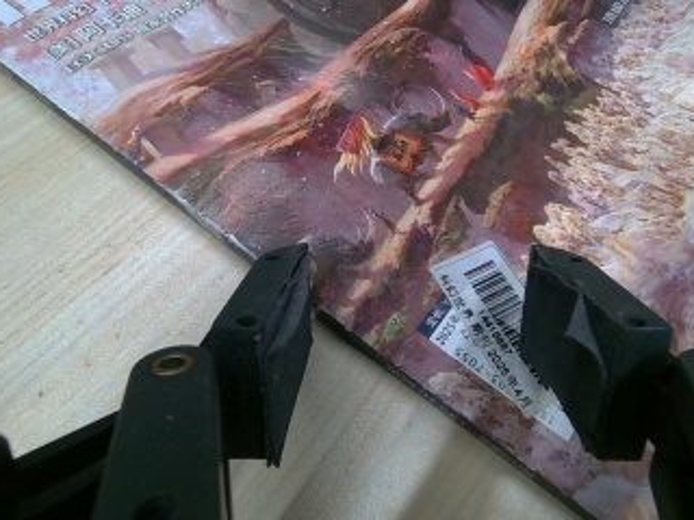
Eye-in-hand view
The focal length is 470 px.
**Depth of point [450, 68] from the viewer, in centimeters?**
15cm.

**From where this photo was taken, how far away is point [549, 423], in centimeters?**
10cm.

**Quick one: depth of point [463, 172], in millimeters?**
131mm.

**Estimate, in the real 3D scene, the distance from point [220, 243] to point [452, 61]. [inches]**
4in.

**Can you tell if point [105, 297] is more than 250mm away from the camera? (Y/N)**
N.

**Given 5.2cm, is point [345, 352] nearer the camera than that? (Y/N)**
N.

